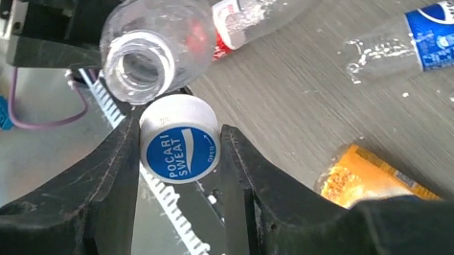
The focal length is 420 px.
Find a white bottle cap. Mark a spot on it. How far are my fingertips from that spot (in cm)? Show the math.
Where the fingertips would meet: at (179, 128), depth ≈ 14.9 cm
White bottle cap: at (180, 140), depth ≈ 13.9 cm
Ahead = object depth - fingertip depth = 13.9 - 14.9 = -1.0 cm
Right of the fingertips ≈ 0.1 cm
Down from the fingertips ≈ 0.3 cm
Total distance = √(ahead² + right² + down²) = √((-1.0)² + 0.1² + 0.3²) = 1.0 cm
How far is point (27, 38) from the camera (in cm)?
28.0
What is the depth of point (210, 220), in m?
0.531
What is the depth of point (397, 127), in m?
0.421
